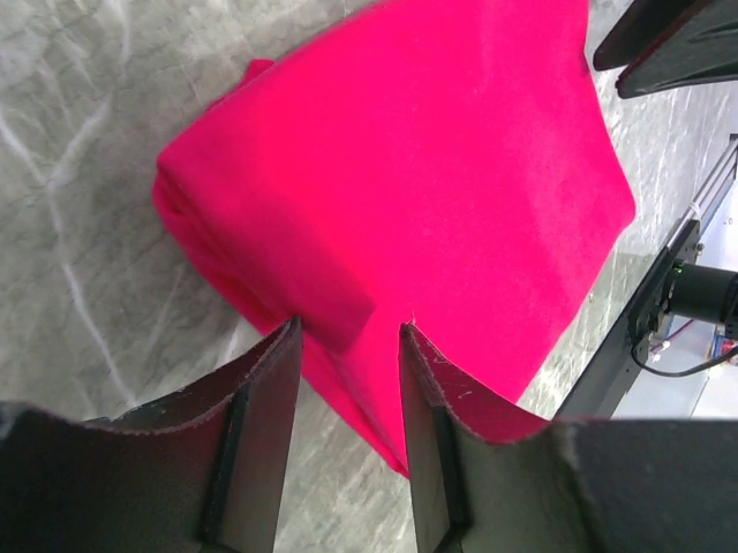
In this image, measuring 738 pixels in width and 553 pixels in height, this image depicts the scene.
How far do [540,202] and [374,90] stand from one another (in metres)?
0.124

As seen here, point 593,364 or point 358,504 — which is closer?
point 358,504

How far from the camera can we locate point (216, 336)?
16.6 centimetres

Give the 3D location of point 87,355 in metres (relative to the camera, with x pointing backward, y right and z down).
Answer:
(-0.138, -0.086, 0.023)

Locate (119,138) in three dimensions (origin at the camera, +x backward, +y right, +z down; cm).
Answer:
(-13.1, -7.2, -4.1)

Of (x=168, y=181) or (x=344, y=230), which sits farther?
(x=344, y=230)

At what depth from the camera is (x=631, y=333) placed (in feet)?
1.610

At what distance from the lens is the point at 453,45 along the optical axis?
0.189 meters

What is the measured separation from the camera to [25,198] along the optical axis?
0.391 feet

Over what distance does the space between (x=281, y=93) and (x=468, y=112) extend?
0.094 meters

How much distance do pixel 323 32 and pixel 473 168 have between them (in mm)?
87

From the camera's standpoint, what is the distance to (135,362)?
0.148m

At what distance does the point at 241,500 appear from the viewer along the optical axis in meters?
0.083

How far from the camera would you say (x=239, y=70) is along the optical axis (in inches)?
5.89

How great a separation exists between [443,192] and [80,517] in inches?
6.92

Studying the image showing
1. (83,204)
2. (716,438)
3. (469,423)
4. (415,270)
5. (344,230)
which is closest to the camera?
(716,438)

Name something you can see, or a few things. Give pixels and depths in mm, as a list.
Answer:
- crimson-red t-shirt [416,173]: 185 mm

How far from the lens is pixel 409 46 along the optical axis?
0.174 m
